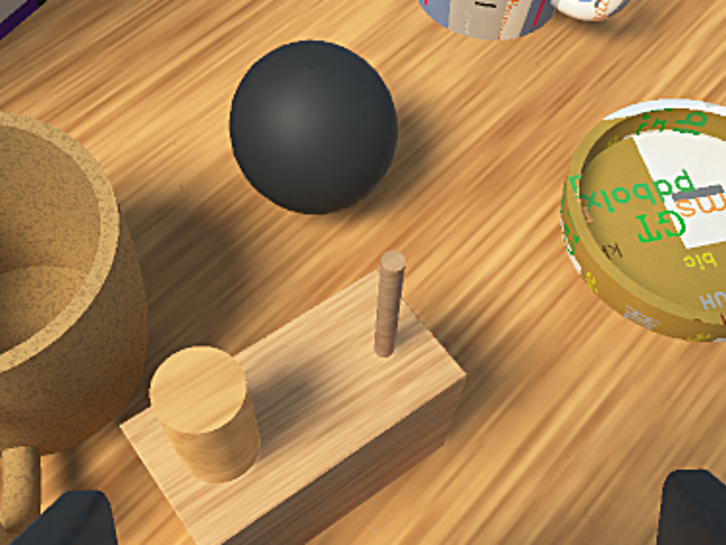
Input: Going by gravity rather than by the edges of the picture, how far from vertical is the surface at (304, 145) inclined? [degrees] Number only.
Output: 39
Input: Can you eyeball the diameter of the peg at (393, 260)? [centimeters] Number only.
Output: 0.5
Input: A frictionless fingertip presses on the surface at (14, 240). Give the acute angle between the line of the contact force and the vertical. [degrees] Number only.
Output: 80
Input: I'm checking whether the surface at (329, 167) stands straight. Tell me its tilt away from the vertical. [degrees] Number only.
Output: 24
